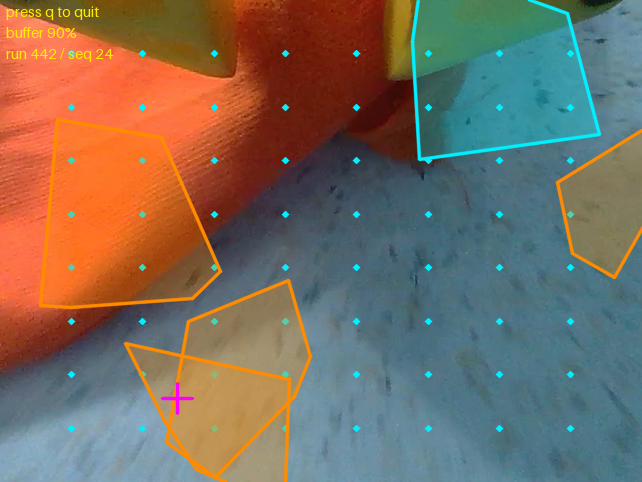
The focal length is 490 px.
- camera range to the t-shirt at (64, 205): 4.6 inches
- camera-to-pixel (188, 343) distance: 4.4 inches
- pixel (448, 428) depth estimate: 4.1 inches
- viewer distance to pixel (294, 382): 4.3 inches
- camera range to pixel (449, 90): 4.4 inches
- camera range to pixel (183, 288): 4.5 inches
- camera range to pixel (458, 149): 4.5 inches
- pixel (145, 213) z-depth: 4.2 inches
